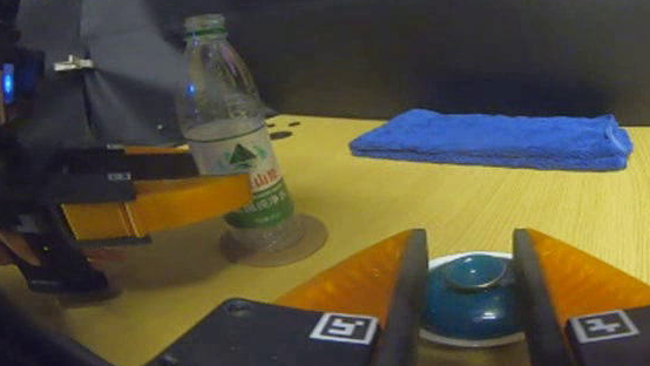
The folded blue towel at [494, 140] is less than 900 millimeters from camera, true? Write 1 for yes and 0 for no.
1
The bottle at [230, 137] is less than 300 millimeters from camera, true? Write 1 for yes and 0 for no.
1
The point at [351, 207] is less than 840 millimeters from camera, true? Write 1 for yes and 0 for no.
1
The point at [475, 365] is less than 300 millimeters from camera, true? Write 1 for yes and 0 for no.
1
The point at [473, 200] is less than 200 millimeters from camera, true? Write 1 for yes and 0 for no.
0
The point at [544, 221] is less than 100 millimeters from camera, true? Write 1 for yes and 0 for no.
0
